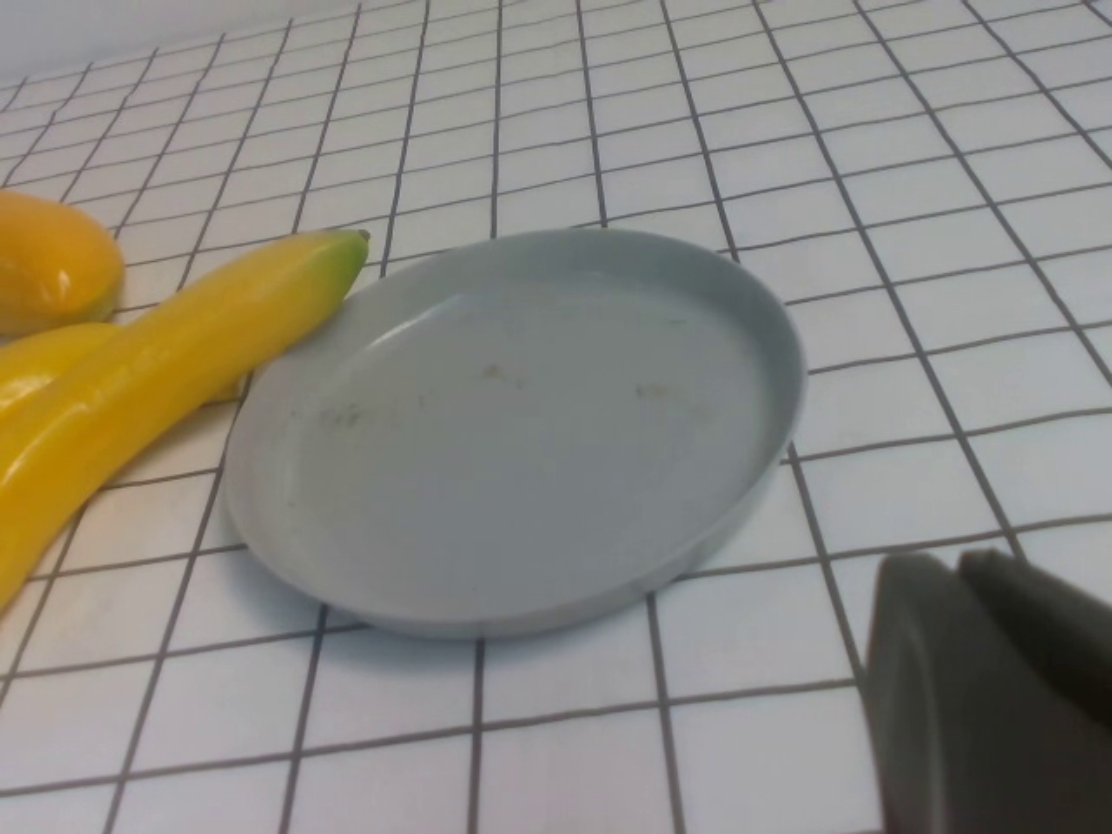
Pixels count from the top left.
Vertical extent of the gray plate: 1.6 cm
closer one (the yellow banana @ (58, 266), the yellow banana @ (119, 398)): the yellow banana @ (119, 398)
